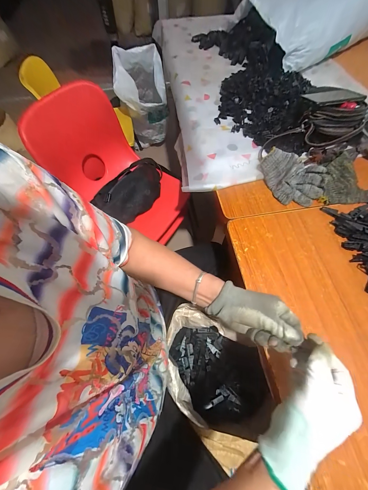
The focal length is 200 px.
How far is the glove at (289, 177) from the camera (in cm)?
50.7
